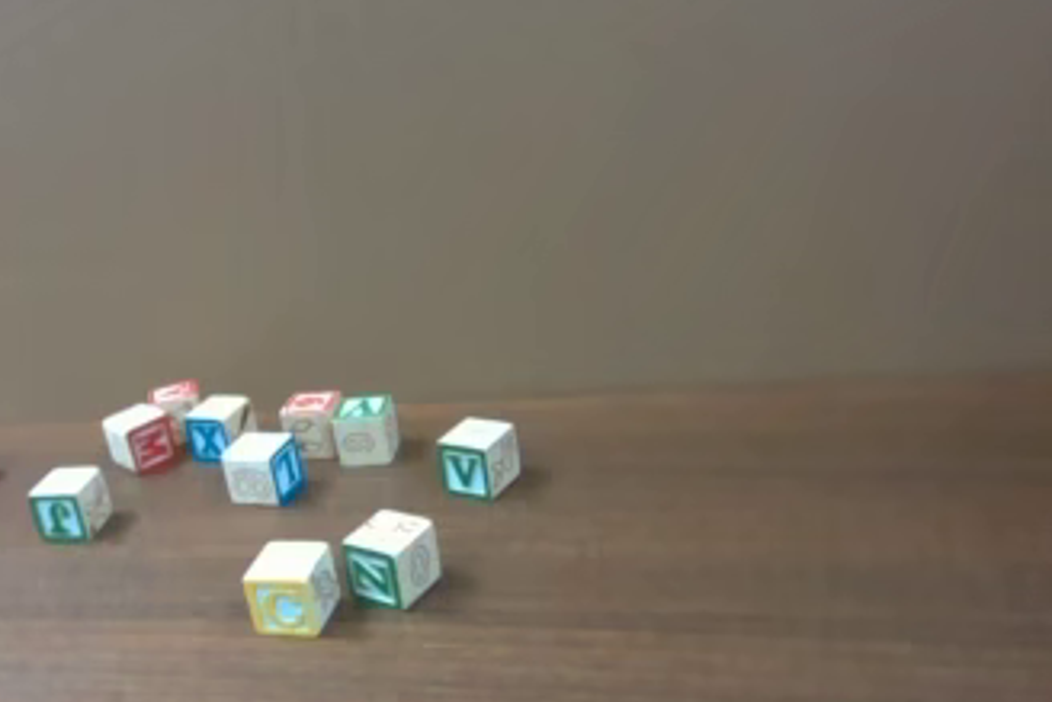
Query: How far is the yellow-edged cube from me, looking through this camera?
1) 43.8 centimetres 2) 21.5 centimetres
Result: 1
Query: Set the gripper width for the yellow-edged cube: how wide is it?
1) 4.1 centimetres 2) 6.3 centimetres
Result: 1
Query: what depth is the table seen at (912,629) at
1) 17.6 centimetres 2) 38.4 centimetres 3) 83.7 centimetres 4) 182.2 centimetres
Result: 2
Query: Give me the direct distance from the table to the yellow-edged cube seen at (293,588).
1) 13.4 centimetres 2) 43.2 centimetres 3) 77.6 centimetres 4) 24.0 centimetres
Result: 4
